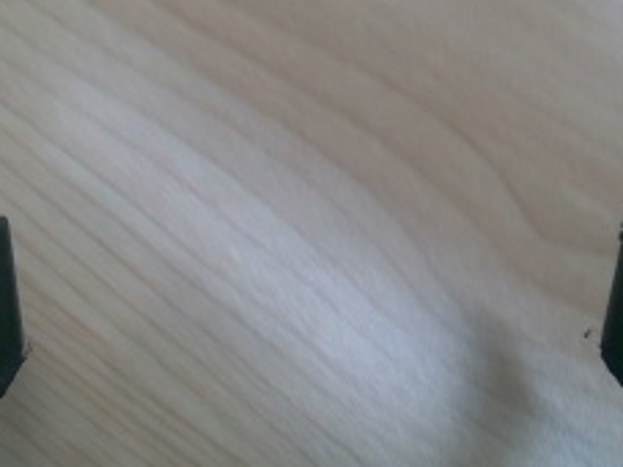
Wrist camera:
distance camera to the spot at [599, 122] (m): 0.143
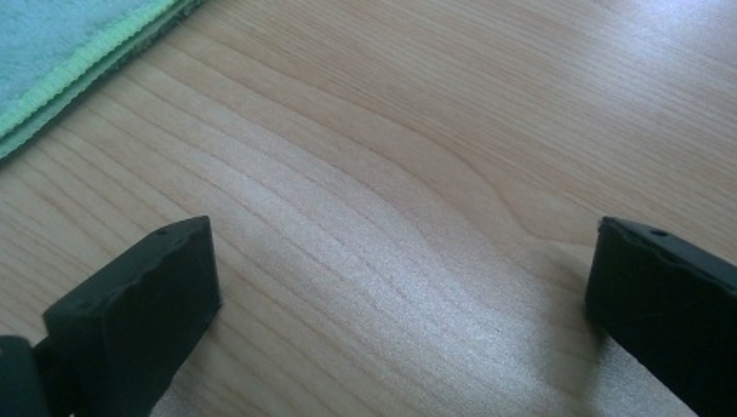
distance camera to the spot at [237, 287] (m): 0.097
